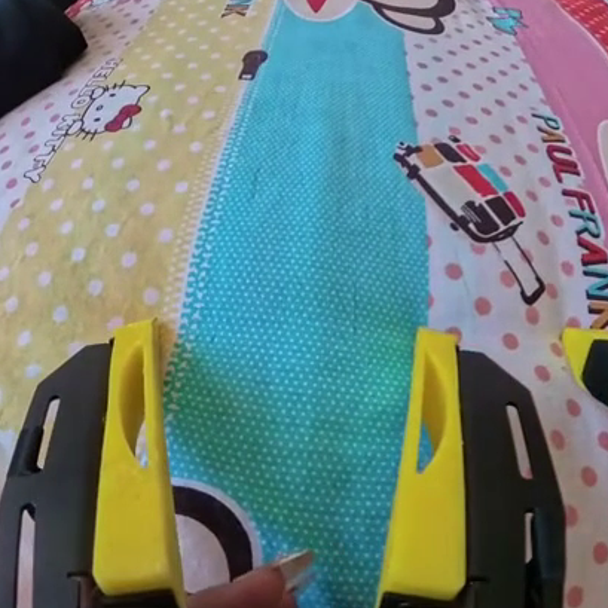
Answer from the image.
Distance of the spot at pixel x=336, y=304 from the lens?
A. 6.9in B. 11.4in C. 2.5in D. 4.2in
A

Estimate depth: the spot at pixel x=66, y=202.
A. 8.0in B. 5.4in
A

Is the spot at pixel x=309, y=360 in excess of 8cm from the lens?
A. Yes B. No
A

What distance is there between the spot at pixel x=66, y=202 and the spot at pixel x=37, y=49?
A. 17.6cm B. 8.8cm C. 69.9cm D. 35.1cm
A

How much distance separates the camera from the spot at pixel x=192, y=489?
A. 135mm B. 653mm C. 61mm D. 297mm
A

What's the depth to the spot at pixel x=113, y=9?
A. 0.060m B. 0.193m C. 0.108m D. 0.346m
D

